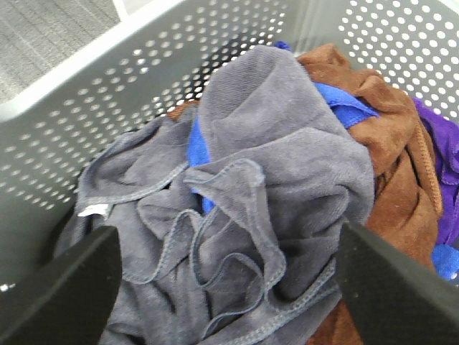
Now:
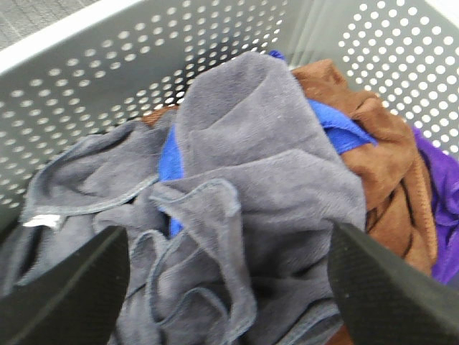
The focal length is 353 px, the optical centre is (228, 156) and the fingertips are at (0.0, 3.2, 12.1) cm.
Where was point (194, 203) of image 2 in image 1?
[223, 182]
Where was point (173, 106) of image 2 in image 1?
[192, 101]
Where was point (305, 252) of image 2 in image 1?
[323, 215]
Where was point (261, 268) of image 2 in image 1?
[286, 232]
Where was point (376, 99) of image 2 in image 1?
[377, 76]
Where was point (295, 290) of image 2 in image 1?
[317, 246]
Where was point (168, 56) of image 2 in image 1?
[187, 57]
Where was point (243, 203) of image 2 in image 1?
[265, 178]
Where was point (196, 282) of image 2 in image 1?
[231, 249]
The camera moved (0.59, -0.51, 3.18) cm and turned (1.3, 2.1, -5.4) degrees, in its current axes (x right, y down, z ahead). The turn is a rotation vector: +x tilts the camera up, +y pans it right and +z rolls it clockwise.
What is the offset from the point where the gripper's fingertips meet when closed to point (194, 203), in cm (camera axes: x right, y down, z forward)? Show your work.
Same point in image 1: (223, 182)
Lens distortion: small
With the camera's turn undone = (223, 182) rotated by (-1.3, -2.1, 5.4) degrees = (207, 189)
Parallax in y = 189 - 203 = -14 px
Pixels from centre = 189 - 156 = 33 px
Depth = (focal length * move down - pixels from centre * move ahead) / parallax = (353 * (-0.51) - 33 * 3.18) / (-14) = (-180.03 - 104.94) / (-14) = -284.97 / (-14) = 20.4 cm
Right of the camera = (x - centre x) * depth / focal length = (194 - 228) * 20.4 / 353 = -2.0 cm
Down from the camera = (y - centre y) * depth / focal length = (203 - 156) * 20.4 / 353 = 2.7 cm
Offset = (right, down, depth) - fingertips = (-2.0, 2.7, 20.4) - (0.0, 3.2, 12.1) = (-2.0, -0.5, 8.3) cm
Between the fingers? no
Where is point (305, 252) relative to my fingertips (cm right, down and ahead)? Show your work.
Same point in image 1: (323, 215)
Lens distortion: small
With the camera's turn undone = (323, 215) rotated by (-1.3, -2.1, 5.4) degrees = (303, 231)
Parallax in y = 231 - 252 = -21 px
Pixels from centre = 231 - 156 = 75 px
Depth = (focal length * move down - pixels from centre * move ahead) / parallax = (353 * (-0.51) - 75 * 3.18) / (-21) = (-180.03 - 238.5) / (-21) = -418.53 / (-21) = 19.9 cm
Right of the camera = (x - centre x) * depth / focal length = (305 - 228) * 19.9 / 353 = 4.3 cm
Down from the camera = (y - centre y) * depth / focal length = (252 - 156) * 19.9 / 353 = 5.4 cm
Offset = (right, down, depth) - fingertips = (4.3, 5.4, 19.9) - (0.0, 3.2, 12.1) = (4.3, 2.2, 7.8) cm
Between the fingers? no
